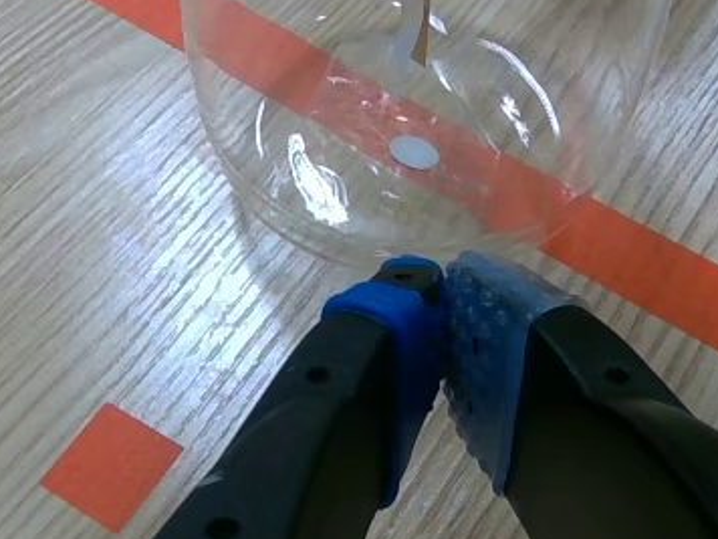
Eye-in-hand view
Q: Quick one: depth of the spot at pixel (351, 229)? No need to be exact.
A: 179 millimetres
Q: Which is at less depth: the spot at pixel (107, 118) or the spot at pixel (648, 269)?
A: The spot at pixel (648, 269)
Q: Of the two, the spot at pixel (105, 126) and the spot at pixel (382, 418), which one is farther back?
A: The spot at pixel (105, 126)
Q: what is distance of the spot at pixel (115, 315) to the camera
No need to be exact.
A: 173 millimetres
